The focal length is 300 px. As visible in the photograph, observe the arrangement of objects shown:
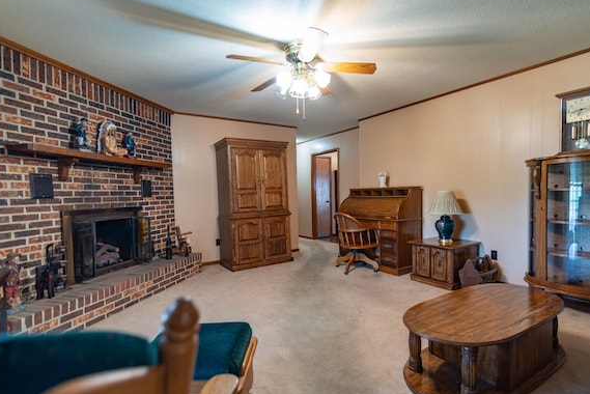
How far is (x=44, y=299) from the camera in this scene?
2596 mm

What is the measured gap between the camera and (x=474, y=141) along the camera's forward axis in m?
3.66

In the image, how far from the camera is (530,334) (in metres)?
1.66

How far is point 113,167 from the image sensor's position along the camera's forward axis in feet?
11.8

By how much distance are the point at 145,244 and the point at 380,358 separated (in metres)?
3.18

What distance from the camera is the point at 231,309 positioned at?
2.92m

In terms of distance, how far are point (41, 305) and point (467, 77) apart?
4.68 metres

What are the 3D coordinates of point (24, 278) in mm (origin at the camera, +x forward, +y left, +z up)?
(2583, 2262, -685)

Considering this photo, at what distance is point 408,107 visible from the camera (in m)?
4.45

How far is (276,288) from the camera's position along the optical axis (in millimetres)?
3541

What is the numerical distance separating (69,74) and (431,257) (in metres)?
4.36

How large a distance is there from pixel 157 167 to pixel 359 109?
121 inches

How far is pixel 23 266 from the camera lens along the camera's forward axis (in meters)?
2.57

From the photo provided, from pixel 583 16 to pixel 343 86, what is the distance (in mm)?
2119

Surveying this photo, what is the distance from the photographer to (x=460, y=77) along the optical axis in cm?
339

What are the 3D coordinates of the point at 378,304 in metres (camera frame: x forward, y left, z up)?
(2.93, -0.84, -1.07)

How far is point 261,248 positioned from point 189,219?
4.04 ft

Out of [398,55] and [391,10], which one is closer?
[391,10]

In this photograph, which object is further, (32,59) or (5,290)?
(32,59)

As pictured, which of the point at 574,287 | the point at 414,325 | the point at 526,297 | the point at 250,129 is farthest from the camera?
the point at 250,129

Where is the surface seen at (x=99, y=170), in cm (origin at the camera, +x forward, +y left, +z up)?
(339, 215, 29)

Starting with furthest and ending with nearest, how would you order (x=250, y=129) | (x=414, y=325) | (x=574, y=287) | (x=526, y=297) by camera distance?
1. (x=250, y=129)
2. (x=574, y=287)
3. (x=526, y=297)
4. (x=414, y=325)

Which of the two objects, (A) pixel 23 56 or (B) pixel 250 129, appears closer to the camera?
(A) pixel 23 56
